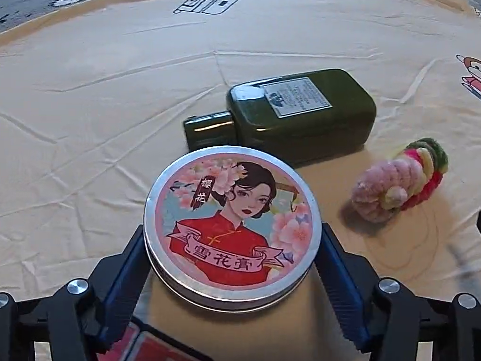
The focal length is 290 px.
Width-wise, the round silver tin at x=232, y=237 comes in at 6.5cm.
